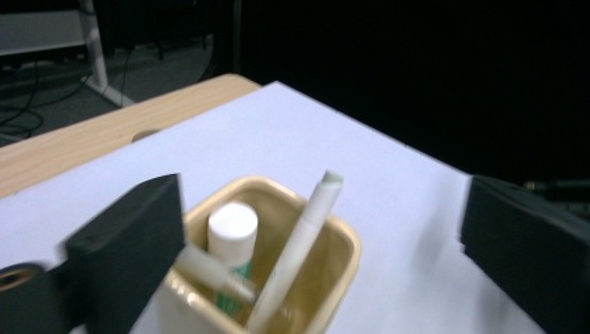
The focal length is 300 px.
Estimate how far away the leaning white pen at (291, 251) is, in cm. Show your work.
Real size: about 1.3 cm
Opposite edges: (283, 247), (305, 259)
Size in the image = sqrt((305 - 283)^2 + (259 - 247)^2) = 25 px
Depth = focal length * real size / size in the image = 300 * 1.3 / 25 = 15.6 cm
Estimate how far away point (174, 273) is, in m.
0.12
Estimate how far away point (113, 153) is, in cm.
31.8
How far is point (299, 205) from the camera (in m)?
0.17
